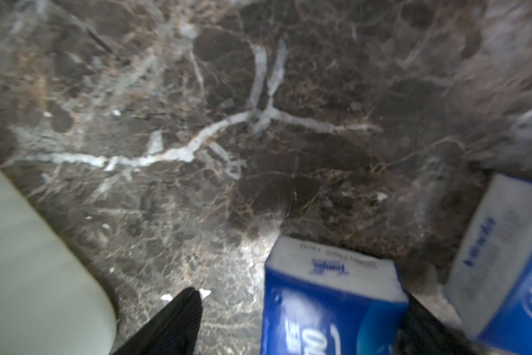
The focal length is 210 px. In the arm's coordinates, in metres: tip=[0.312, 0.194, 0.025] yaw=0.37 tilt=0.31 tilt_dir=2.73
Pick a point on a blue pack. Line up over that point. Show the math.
Blue pack: at (329, 307)
Where the gripper would land: (292, 295)
Offset right in the image ≈ 0.016 m
Offset up in the image ≈ 0.012 m (measured in the arm's xy plane; from this camera angle, the point appears below the landing spot)
Image right, in the arm's axes = (cos(yaw), sin(yaw)) = (cos(0.37), sin(0.37)) = (0.932, 0.362)
Image up, in the arm's axes = (-sin(yaw), cos(yaw)) = (-0.362, 0.932)
Move = offset right · image right + offset up · image up = 0.016 · (0.932, 0.362) + 0.012 · (-0.362, 0.932) = (0.011, 0.017) m
Target = tip + move = (0.312, 0.194) + (0.011, 0.017) = (0.323, 0.211) m
Distance to move = √(0.011² + 0.017²) = 0.02025 m
Lined up before the move (within 0.02 m)? 0.02025 ≥ 0.02, so no
